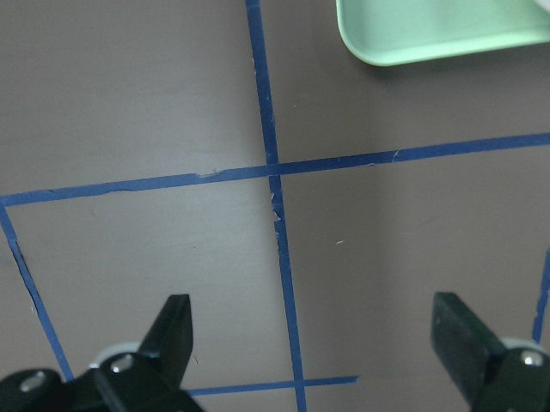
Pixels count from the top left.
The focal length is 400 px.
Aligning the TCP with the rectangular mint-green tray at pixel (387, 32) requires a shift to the right.
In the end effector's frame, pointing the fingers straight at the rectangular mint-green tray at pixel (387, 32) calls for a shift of 6.0 centimetres right and 13.3 centimetres up.
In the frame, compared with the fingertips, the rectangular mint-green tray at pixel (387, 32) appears higher.
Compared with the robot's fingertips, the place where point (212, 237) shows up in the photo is higher.
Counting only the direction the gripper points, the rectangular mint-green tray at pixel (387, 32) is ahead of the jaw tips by 16.1 centimetres.
